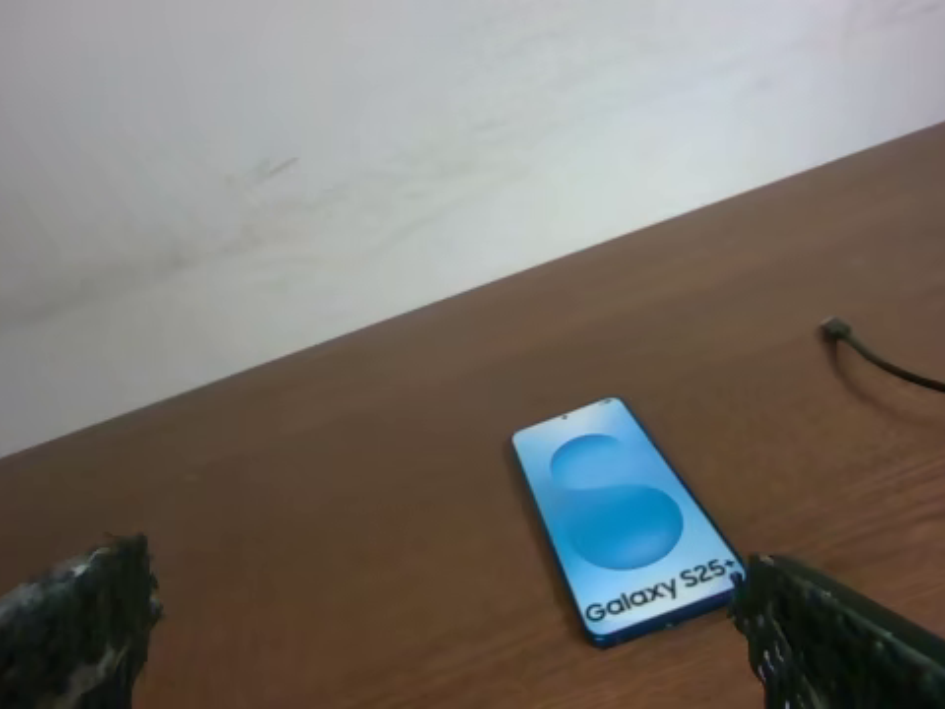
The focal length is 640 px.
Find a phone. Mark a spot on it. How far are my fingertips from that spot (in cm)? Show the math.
Where the fingertips would meet: pixel (455, 583), depth ≈ 9.5 cm
Phone: pixel (648, 560), depth ≈ 29.7 cm
Forward = object depth − fingertip depth = 29.7 − 9.5 = 20.2 cm
Right of the fingertips ≈ 8.8 cm
Down from the fingertips ≈ 6.1 cm
Straight-line distance = √(forward² + right² + down²) = √(20.2² + 8.8² + 6.1²) = 22.9 cm
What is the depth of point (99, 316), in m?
0.60
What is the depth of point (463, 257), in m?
0.63
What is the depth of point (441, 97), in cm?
56.2
